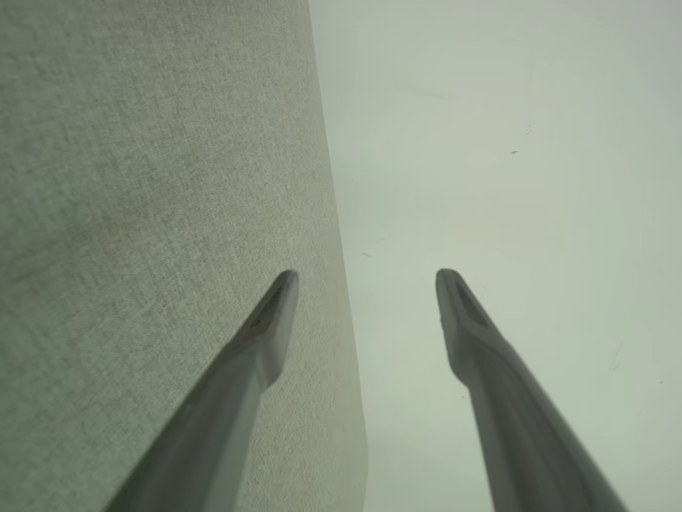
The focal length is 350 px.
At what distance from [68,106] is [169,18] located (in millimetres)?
73

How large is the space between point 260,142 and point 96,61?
12.0cm

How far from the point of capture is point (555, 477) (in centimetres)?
5.0

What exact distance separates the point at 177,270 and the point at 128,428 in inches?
2.69

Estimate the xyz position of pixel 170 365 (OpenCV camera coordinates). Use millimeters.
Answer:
(-77, 50, 159)

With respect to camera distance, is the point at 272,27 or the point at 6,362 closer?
the point at 6,362

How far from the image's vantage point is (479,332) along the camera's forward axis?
78 mm

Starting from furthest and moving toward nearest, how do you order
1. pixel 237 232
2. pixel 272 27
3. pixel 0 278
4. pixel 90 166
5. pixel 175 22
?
pixel 272 27
pixel 237 232
pixel 175 22
pixel 90 166
pixel 0 278

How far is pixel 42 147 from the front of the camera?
0.110m

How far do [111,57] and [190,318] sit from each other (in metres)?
0.112

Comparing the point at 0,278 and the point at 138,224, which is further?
the point at 138,224

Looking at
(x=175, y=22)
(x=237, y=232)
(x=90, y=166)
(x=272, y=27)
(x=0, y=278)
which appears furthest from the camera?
(x=272, y=27)

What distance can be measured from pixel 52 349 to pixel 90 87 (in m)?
0.090

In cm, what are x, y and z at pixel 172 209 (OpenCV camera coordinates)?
(-7.6, -2.1, 16.1)

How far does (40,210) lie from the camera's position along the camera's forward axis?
0.110 m

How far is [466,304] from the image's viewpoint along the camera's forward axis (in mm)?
89

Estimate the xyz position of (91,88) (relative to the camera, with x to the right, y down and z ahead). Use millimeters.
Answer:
(-87, -59, 125)

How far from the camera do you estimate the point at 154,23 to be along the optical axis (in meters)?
0.152

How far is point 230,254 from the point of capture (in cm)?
20.4

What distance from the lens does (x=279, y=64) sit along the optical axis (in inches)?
10.96

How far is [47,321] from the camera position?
111mm

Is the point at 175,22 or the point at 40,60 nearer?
the point at 40,60

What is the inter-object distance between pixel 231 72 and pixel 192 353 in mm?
162
